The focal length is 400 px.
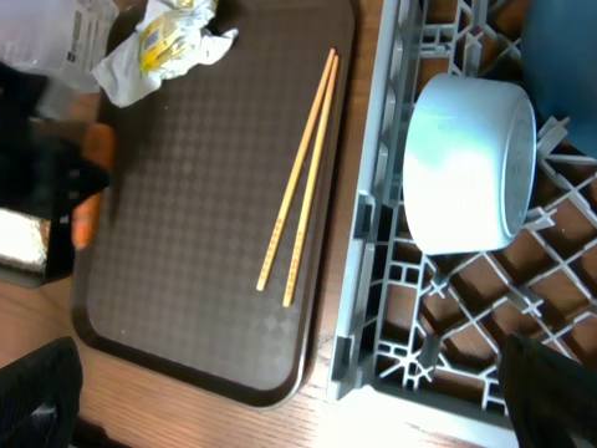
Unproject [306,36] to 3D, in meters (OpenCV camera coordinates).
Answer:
(0.008, -0.182, 0.391)

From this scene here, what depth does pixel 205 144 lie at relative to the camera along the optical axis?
16.88 inches

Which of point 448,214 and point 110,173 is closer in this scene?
point 448,214

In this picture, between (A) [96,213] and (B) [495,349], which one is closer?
(B) [495,349]

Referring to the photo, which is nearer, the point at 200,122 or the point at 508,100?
the point at 508,100

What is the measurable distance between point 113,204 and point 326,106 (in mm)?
277

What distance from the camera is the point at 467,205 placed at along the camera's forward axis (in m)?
0.22

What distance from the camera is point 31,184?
0.33 meters

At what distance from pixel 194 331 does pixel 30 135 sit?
0.782 ft

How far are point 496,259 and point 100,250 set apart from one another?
42.5 cm

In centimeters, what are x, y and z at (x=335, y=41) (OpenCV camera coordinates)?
(3.5, -17.2, 37.9)

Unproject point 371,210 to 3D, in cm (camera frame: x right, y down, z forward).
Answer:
(5.1, -0.9, 28.2)

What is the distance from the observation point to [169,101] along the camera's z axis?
449mm

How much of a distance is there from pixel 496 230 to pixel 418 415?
0.574 feet

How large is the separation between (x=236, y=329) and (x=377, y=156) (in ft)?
0.77

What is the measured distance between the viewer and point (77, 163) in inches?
14.41

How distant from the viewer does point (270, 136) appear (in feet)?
1.31

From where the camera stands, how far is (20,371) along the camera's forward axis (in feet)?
0.27

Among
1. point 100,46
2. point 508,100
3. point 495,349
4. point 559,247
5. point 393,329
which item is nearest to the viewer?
point 495,349

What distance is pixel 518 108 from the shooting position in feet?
0.71

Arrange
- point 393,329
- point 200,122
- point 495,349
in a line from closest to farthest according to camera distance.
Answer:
point 495,349
point 393,329
point 200,122

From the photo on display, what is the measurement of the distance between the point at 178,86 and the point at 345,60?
191 millimetres

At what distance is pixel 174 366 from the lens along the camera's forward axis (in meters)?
0.43
